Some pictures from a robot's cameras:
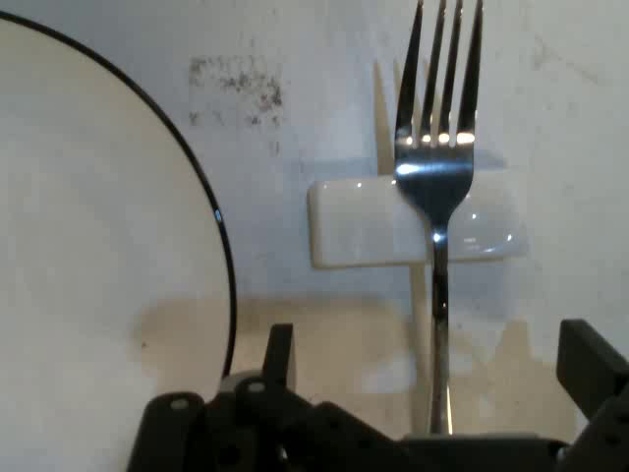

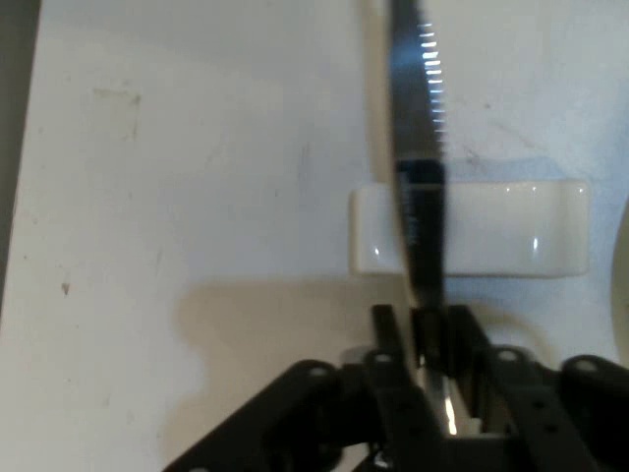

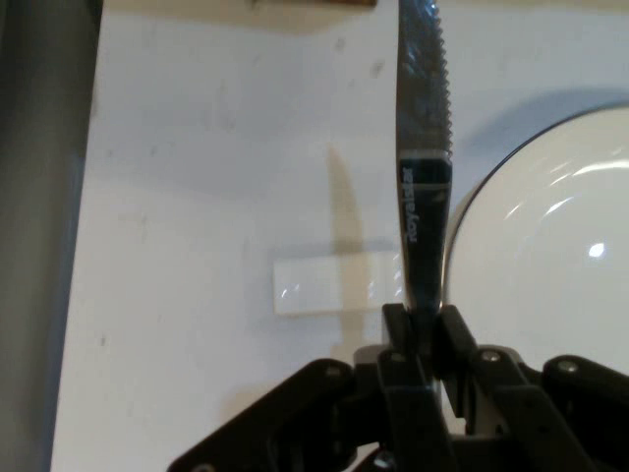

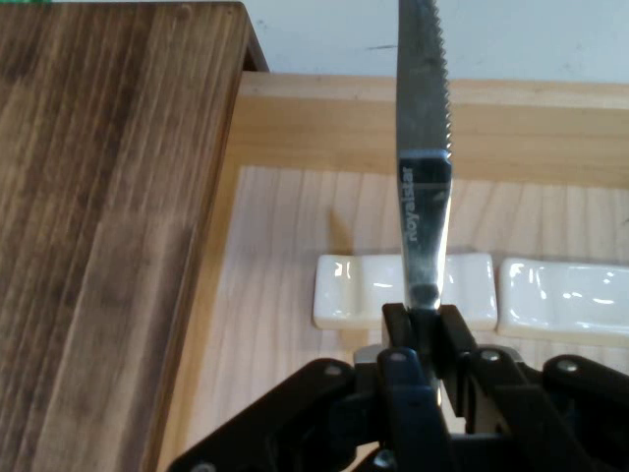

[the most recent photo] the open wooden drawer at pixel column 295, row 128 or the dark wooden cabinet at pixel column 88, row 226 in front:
The dark wooden cabinet.
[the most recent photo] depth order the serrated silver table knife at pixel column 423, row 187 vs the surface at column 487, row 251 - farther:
The surface at column 487, row 251.
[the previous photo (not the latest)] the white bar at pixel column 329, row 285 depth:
0.338 m.
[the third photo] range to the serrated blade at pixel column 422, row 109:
0.162 m.
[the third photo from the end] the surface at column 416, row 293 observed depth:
0.178 m.
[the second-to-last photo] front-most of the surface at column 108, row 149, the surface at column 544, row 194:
The surface at column 544, row 194.
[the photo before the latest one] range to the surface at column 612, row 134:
0.319 m.
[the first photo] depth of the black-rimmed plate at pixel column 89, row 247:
0.209 m.
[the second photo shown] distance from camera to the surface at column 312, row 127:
0.218 m.
